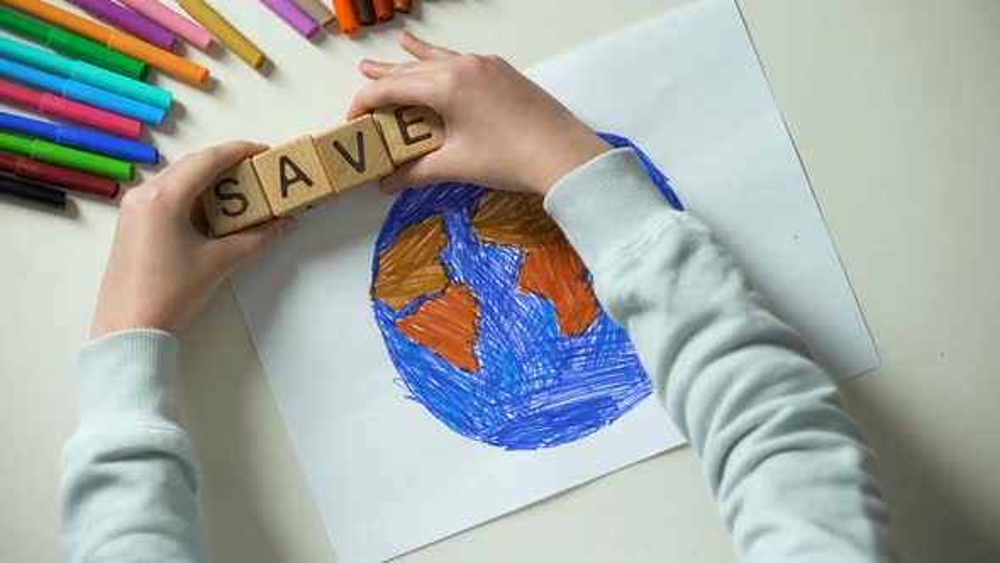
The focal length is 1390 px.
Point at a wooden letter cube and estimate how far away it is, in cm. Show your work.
Location: (292, 177)
Edge pixels: (278, 146), (309, 206)
Size in pixels = sqrt((309 - 278)**2 + (206 - 146)**2) = 68 px
Real size ~ 3.2 cm
Distance = focal length * real size / size in pixels = 1390 * 3.2 / 68 = 65.4 cm
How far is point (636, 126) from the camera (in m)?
0.684
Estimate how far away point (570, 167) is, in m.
0.652
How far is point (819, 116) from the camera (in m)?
0.687
